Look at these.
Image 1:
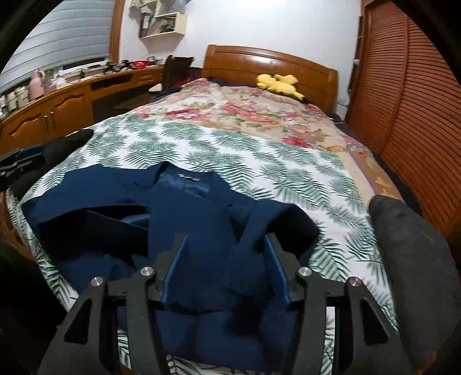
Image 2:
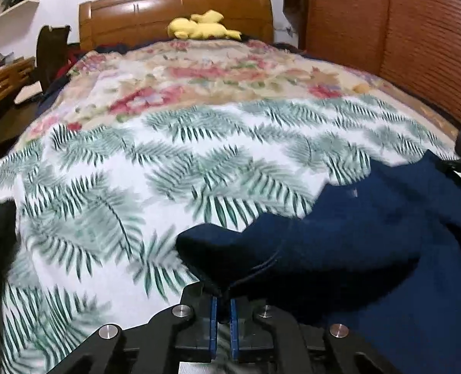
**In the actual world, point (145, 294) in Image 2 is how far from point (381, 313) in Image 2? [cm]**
23.7 cm

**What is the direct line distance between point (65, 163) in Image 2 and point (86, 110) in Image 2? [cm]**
32.1 cm

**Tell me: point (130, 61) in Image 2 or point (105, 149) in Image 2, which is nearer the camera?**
Point (105, 149) in Image 2

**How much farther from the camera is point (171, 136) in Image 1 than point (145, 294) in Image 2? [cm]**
36.0 cm

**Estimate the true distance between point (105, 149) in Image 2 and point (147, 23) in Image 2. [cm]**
142.8 cm

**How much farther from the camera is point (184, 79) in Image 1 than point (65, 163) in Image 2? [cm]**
103.4 cm

